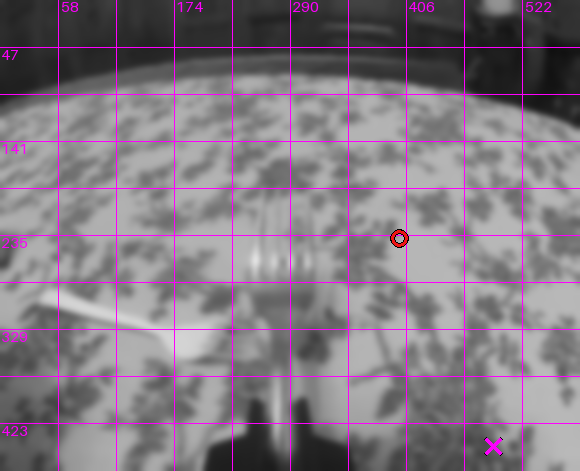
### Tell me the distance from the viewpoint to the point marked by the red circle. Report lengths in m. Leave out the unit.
0.24

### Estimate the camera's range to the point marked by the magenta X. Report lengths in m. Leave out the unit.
0.13

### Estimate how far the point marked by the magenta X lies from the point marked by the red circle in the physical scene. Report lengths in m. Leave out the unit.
0.14

